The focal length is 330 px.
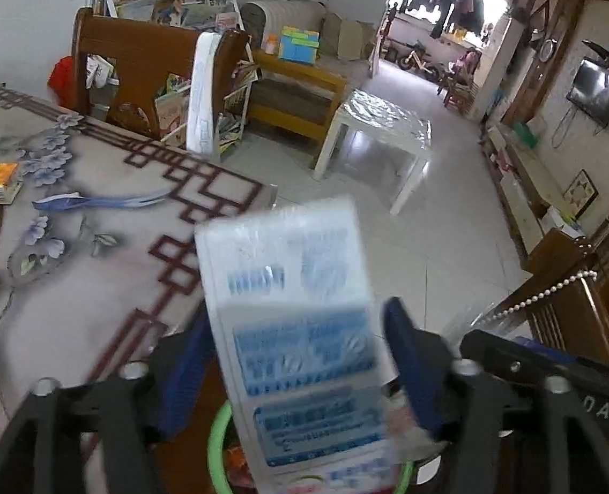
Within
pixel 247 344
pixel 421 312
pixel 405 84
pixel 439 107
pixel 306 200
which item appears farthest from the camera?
pixel 405 84

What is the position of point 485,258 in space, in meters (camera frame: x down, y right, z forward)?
(0.090, 1.106, 1.810)

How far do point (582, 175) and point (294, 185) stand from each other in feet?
6.95

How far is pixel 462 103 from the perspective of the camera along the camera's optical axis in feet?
12.93

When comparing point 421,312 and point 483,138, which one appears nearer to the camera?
point 421,312

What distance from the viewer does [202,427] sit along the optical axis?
0.32 m

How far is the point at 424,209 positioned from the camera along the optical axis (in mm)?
1978

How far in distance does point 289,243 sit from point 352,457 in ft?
0.27

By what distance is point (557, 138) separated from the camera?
218.5 centimetres

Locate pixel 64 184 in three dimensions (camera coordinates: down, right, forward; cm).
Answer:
(-8.5, -36.0, 39.2)

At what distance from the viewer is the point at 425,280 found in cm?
155.0

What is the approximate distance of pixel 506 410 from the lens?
0.07 meters

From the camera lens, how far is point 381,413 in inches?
4.09

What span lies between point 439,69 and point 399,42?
0.82 metres

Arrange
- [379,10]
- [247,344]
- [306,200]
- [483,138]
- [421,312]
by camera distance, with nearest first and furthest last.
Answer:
[247,344]
[421,312]
[306,200]
[379,10]
[483,138]

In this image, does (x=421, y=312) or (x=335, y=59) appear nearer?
(x=421, y=312)

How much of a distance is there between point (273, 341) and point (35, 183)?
1.646 feet

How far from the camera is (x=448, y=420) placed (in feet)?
0.22

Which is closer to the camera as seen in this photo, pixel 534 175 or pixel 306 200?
pixel 306 200

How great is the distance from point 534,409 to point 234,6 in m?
1.89

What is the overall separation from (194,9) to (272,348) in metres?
1.50

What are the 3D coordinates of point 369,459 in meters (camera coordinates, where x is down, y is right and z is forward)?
(0.079, 0.024, 0.102)

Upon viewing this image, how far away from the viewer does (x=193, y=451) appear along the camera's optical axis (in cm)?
29.0
